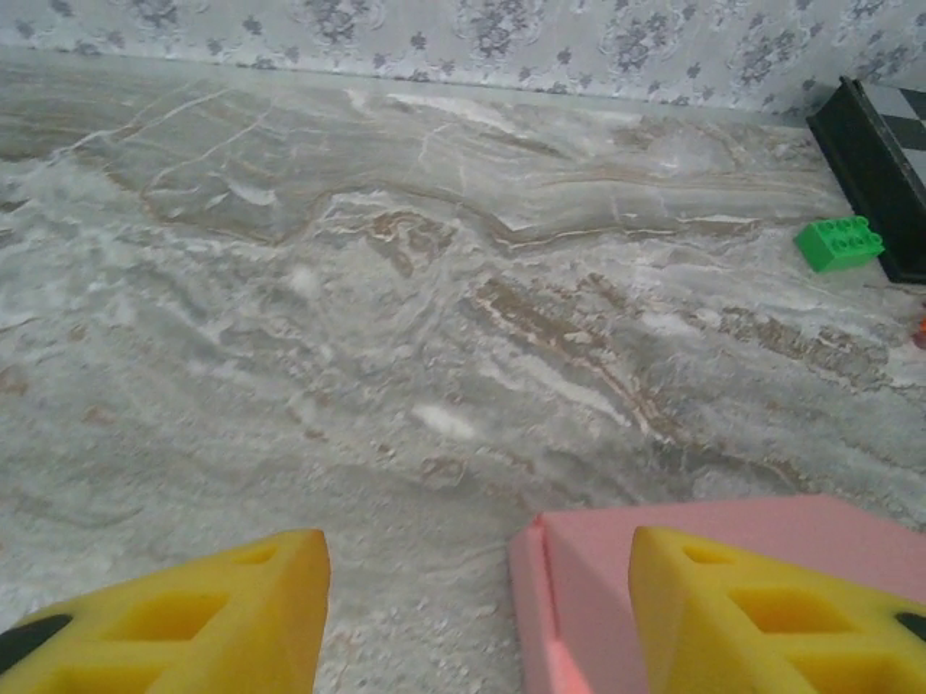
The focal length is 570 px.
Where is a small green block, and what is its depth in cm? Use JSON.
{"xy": [834, 245], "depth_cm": 38.8}
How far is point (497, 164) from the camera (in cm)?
39.1
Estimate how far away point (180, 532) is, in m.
0.241
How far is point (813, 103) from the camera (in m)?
0.516
